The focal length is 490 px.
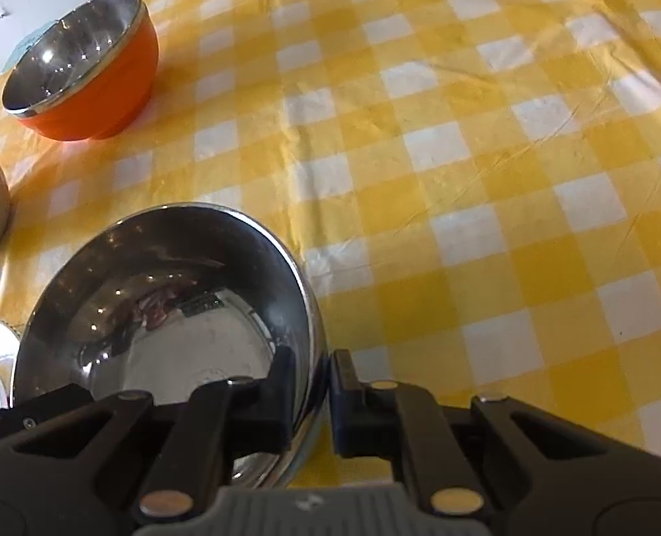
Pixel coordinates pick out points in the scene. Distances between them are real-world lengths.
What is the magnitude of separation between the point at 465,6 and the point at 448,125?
4.46 inches

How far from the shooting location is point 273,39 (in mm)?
333

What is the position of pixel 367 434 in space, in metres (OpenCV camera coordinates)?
(0.007, 0.032, 0.091)

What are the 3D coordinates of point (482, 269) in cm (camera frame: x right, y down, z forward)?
(6.8, 0.1, 21.5)

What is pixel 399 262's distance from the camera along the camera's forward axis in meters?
0.23

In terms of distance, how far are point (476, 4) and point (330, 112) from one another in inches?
5.35

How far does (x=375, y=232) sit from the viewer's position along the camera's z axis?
23.8 cm

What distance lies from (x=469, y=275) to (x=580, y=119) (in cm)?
11.2

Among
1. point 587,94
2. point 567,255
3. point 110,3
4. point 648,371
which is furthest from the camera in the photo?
point 110,3

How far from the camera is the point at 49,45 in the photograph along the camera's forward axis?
31.9 centimetres

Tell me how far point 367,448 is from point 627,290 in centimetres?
15.9

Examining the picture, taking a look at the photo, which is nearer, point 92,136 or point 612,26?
point 612,26

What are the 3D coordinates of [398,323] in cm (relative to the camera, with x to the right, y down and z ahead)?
(3.0, 2.4, 21.4)

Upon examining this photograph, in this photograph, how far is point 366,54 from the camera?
29.8cm

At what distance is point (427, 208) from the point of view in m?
0.24

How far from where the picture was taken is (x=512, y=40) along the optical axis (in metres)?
0.27

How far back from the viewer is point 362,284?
227 millimetres

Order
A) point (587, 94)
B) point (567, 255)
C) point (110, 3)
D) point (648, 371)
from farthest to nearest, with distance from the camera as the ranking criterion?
1. point (110, 3)
2. point (587, 94)
3. point (567, 255)
4. point (648, 371)

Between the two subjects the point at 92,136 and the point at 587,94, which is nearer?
the point at 587,94

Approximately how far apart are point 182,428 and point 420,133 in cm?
21.8

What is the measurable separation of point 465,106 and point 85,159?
26.8 centimetres

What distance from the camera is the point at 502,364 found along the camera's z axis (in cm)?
19.4

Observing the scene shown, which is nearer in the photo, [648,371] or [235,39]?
[648,371]
